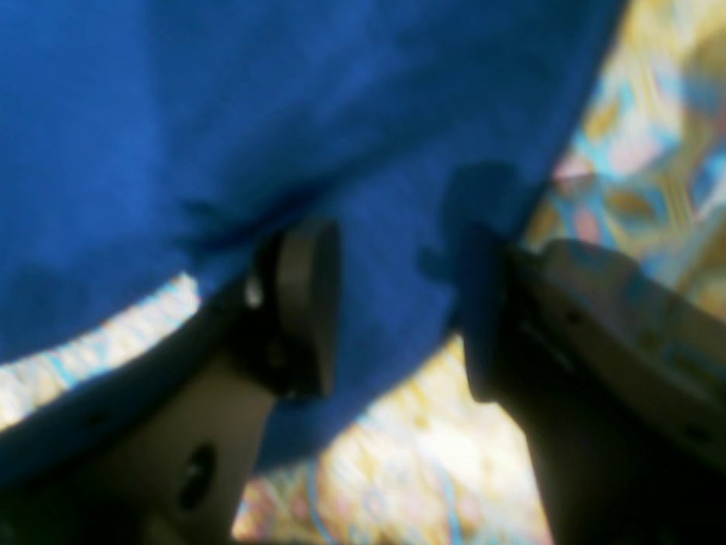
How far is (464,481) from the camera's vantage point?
0.610 feet

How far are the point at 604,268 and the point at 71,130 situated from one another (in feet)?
1.20

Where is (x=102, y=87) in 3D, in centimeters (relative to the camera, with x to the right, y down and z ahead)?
(-17.8, -12.7, 29.9)

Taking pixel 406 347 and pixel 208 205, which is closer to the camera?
pixel 406 347

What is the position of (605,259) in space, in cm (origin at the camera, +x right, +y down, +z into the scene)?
(8.8, -0.5, 14.7)

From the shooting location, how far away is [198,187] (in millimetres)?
259

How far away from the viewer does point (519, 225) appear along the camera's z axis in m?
0.16

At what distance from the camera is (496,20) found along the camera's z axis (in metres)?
0.16

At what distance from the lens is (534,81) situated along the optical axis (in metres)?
0.16

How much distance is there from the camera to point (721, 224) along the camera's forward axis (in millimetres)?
132

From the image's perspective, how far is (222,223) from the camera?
0.25 m

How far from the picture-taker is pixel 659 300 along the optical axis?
140 millimetres

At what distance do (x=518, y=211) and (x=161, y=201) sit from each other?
0.730 feet

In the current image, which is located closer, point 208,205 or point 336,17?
point 336,17

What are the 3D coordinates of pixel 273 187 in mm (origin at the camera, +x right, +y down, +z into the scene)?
(-48, -46, 233)

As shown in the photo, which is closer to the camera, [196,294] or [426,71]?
[426,71]

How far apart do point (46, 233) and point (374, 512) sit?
33.5 centimetres

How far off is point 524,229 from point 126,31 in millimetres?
283

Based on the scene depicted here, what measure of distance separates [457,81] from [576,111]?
0.05 meters

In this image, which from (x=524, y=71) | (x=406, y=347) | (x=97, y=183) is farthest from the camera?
(x=97, y=183)

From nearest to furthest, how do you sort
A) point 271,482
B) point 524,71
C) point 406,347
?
1. point 524,71
2. point 406,347
3. point 271,482

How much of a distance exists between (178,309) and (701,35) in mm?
298

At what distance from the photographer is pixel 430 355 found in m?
0.19
